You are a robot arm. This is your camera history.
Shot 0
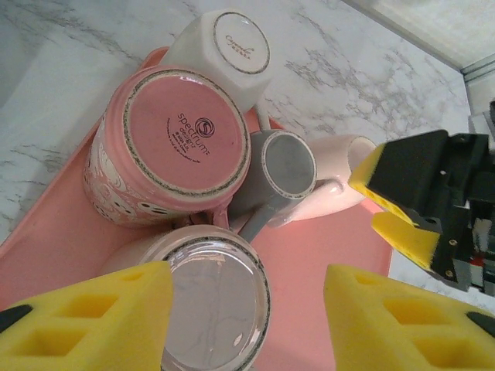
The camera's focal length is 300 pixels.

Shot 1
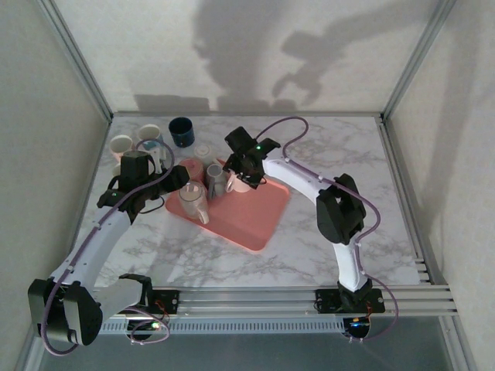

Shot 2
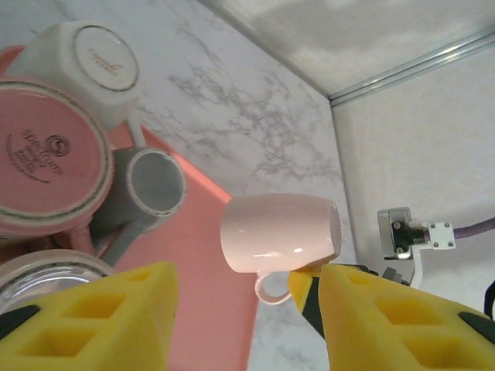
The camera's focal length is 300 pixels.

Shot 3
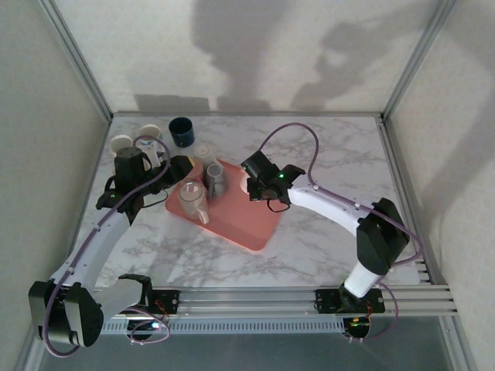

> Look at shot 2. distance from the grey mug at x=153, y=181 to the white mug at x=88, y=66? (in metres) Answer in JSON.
{"result_m": 0.087}
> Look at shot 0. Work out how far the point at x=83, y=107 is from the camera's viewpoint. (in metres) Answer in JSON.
{"result_m": 0.252}
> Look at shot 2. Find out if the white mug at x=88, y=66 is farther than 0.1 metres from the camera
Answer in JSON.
{"result": true}
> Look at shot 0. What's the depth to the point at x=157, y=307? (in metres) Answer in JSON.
{"result_m": 0.082}
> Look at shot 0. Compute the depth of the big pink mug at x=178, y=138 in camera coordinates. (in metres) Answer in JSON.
{"result_m": 0.166}
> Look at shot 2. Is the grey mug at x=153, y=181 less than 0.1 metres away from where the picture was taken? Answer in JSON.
{"result": false}
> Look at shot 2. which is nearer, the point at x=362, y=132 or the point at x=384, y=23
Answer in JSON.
{"result": "point at x=384, y=23"}
